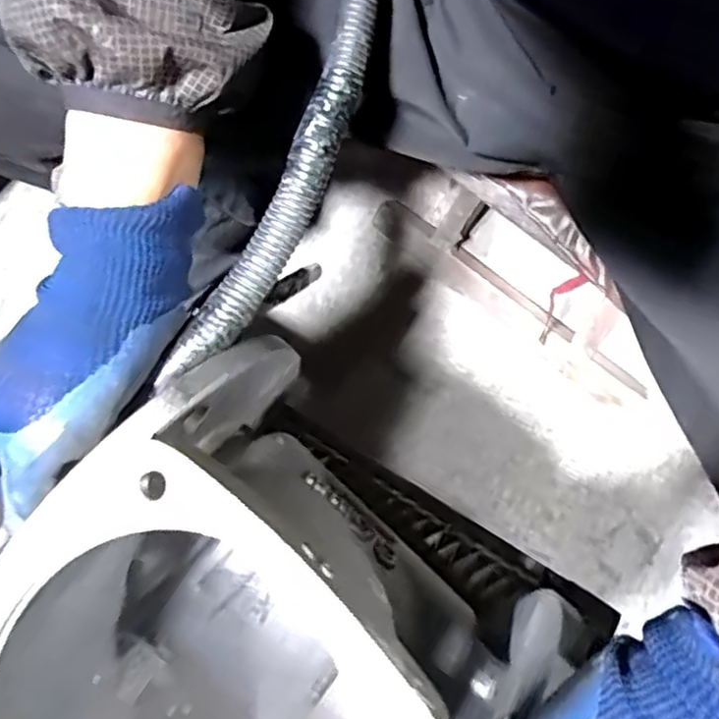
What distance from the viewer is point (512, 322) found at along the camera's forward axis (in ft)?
2.155

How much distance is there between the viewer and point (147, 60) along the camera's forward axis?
23.7cm

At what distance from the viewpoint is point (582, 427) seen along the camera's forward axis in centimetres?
64.0

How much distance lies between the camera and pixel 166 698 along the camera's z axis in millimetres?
349

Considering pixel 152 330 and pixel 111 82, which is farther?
pixel 152 330

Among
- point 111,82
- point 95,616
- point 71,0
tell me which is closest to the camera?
point 71,0

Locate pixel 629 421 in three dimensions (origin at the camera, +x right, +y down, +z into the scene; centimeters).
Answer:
(25.5, 5.2, 63.7)

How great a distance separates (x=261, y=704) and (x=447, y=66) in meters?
0.341

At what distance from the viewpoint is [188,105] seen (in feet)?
0.864

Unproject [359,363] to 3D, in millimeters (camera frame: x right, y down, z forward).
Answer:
(1, -3, 648)

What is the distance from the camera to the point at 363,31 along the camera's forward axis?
296 mm

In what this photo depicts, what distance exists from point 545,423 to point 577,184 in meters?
0.329

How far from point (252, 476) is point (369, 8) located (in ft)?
0.735

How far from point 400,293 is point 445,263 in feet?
0.179

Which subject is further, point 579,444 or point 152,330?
point 579,444

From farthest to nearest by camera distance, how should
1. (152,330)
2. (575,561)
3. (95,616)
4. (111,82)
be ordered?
(575,561) → (95,616) → (152,330) → (111,82)

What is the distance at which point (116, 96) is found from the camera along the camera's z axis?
25.2 cm

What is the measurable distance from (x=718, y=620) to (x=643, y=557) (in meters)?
0.440

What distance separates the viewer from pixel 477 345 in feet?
2.184

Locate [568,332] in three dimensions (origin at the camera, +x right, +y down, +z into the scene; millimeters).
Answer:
(202, -31, 637)

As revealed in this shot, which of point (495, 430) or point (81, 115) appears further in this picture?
point (495, 430)

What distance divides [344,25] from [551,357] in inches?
16.90

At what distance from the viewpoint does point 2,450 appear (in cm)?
26.7
